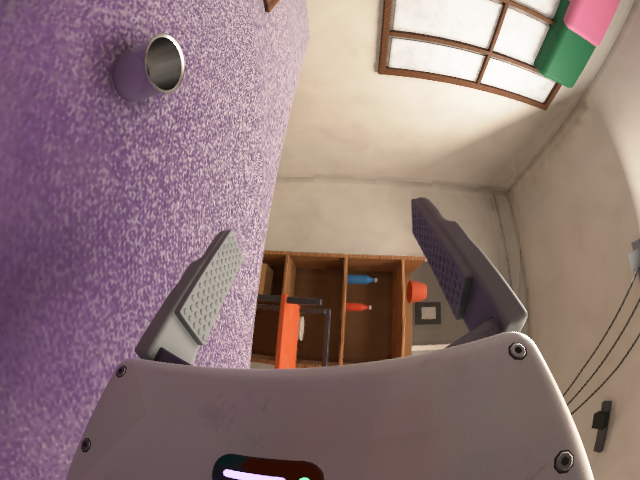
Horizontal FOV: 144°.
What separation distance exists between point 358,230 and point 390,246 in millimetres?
357

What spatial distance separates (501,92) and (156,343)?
2.291 meters

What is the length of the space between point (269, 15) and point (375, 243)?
2.238 metres

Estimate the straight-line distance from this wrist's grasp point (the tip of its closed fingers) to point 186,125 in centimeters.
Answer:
19.0

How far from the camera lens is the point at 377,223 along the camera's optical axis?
2.547m

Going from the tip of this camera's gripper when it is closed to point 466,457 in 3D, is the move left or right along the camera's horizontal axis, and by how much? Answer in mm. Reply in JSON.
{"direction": "right", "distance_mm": 21}

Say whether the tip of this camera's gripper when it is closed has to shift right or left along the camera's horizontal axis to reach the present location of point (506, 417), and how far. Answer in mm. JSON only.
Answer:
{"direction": "right", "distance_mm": 29}

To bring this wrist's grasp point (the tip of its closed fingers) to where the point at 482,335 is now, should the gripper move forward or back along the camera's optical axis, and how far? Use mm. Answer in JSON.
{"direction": "back", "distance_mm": 89}

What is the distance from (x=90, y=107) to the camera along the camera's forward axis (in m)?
0.100

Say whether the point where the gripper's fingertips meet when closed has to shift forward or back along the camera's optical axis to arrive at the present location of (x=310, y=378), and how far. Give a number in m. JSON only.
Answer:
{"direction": "back", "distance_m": 0.102}

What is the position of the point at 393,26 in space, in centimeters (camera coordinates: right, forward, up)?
(45.8, 115.3, 133.1)

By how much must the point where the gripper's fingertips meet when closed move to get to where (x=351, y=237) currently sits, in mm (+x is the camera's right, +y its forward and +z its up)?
(310, 2361, 19)

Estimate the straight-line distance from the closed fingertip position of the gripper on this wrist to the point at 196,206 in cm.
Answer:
17.8

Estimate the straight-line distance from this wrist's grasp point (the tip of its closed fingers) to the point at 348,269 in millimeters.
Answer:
2059

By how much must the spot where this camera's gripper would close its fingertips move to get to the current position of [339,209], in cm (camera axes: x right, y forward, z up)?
(20.2, 248.9, 31.2)

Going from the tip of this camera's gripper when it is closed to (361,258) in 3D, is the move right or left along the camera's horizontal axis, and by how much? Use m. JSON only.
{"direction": "right", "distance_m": 0.308}

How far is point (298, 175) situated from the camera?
2799 millimetres

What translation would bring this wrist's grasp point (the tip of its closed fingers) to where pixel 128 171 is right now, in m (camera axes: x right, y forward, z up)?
(-0.145, 0.004, 0.046)

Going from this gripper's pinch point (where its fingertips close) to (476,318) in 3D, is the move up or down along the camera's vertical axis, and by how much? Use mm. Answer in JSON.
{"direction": "down", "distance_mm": 32}

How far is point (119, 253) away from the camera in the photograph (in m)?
0.147
